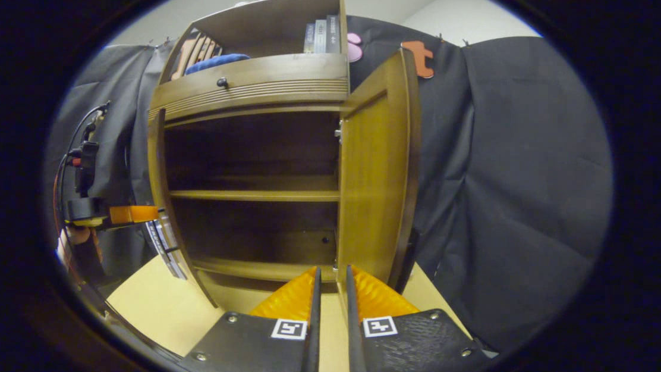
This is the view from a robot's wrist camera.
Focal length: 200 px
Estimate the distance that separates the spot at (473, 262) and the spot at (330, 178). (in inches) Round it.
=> 37
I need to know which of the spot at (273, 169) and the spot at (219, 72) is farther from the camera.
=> spot at (273, 169)
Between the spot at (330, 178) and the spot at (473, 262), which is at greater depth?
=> spot at (473, 262)
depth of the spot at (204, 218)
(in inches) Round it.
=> 24
